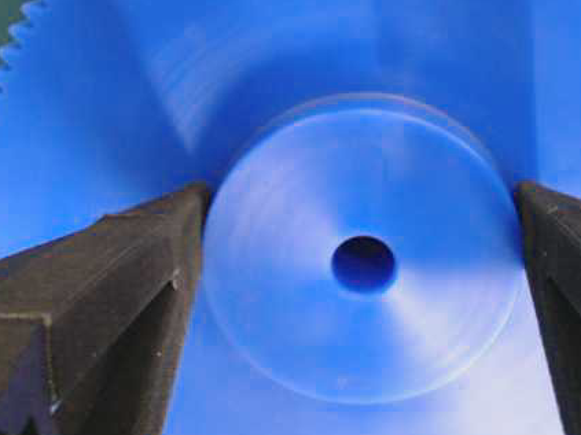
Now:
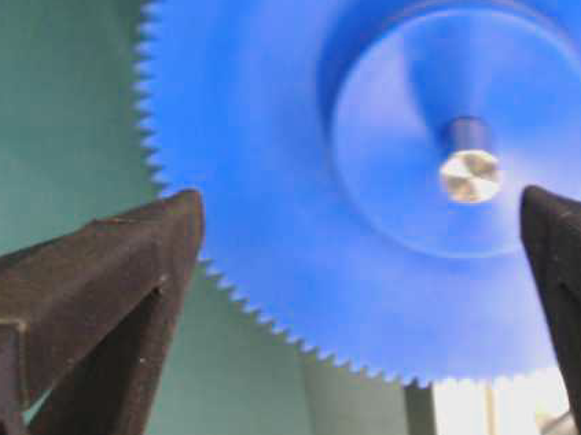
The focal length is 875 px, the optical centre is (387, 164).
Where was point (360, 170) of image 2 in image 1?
out of view
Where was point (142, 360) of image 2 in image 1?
on the gripper
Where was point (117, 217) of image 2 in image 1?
on the gripper
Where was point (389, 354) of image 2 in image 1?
out of view
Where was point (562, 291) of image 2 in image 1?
on the gripper
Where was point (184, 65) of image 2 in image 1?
out of view
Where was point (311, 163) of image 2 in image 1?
out of view
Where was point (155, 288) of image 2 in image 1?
on the gripper
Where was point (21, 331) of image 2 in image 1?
on the gripper
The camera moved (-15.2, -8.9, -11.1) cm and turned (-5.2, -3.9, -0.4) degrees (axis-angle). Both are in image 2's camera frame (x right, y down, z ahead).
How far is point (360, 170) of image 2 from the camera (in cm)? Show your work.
Same point in image 1: out of view, so can't triangulate
Estimated depth ~ 19.6 cm
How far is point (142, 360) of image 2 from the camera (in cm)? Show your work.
Same point in image 1: it moves with the camera, so can't triangulate
Estimated depth ~ 13.4 cm
